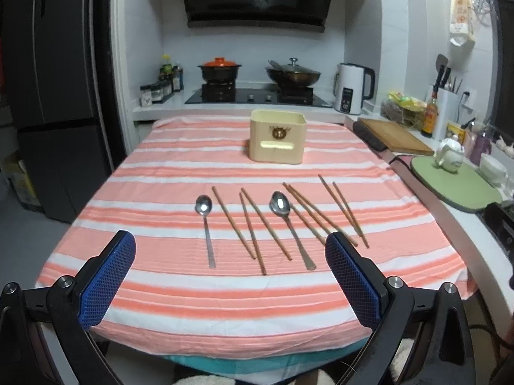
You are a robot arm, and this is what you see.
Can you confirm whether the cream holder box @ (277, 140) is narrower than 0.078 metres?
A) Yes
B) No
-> B) No
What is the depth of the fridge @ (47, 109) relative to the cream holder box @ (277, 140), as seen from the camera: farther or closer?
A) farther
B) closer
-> A) farther
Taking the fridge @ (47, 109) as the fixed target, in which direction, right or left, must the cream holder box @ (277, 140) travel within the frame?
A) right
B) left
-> B) left
